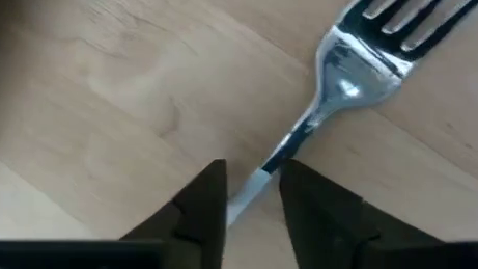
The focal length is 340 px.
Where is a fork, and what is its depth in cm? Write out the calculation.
Pixel: (367, 59)
Opposite edges: (335, 23), (398, 89)
Size in the image = √((398 − 335)² + (89 − 23)²) = 91 px
True size ≈ 2.6 cm
Distance = focal length × true size / size in the image = 340 × 2.6 / 91 = 9.7 cm
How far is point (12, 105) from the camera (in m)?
0.122
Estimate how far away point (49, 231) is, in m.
0.126
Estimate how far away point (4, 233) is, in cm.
13.0
